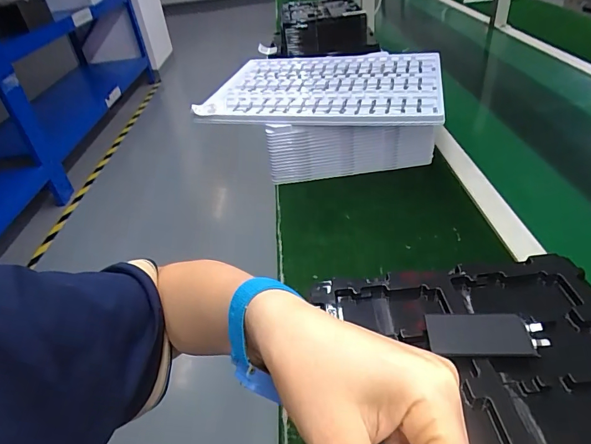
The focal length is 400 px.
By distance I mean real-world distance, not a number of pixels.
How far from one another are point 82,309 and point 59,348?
31mm

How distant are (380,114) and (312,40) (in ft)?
1.665

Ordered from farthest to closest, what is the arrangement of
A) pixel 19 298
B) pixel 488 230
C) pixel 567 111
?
pixel 567 111
pixel 488 230
pixel 19 298

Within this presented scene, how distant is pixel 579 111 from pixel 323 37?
1.971 ft

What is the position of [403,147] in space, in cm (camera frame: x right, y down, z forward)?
(17.4, -11.9, 65.1)

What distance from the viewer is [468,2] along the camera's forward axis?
1.805 metres

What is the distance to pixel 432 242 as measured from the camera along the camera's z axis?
54.7 centimetres

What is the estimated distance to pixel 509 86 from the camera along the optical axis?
113.1cm

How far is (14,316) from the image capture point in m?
0.216

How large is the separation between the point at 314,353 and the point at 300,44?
1019 mm

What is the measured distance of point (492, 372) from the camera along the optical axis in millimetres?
339

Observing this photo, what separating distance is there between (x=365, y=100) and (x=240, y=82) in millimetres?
276

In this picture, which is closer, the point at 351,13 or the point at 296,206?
the point at 296,206

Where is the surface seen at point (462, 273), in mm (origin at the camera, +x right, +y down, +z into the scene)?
(175, 54, 422)

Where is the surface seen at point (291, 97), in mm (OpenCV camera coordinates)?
(-7, -218, 705)

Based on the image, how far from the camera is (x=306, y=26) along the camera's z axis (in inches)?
39.29

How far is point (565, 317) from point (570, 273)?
0.173ft

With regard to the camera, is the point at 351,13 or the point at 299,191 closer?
the point at 299,191

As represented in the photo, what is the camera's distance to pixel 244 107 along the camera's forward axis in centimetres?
69.7

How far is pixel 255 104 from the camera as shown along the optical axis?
2.314ft

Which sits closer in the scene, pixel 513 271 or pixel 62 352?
pixel 62 352

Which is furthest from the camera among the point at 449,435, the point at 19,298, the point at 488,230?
the point at 488,230

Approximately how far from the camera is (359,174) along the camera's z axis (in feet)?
2.310
